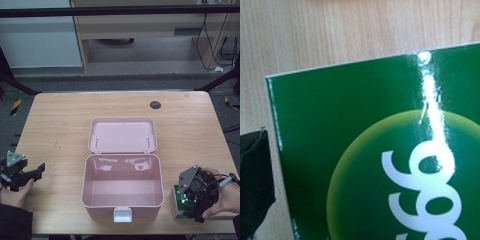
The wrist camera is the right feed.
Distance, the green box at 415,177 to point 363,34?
Roughly 10.1 centimetres
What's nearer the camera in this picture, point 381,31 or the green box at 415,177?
The green box at 415,177
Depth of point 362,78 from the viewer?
Roughly 8.5 centimetres
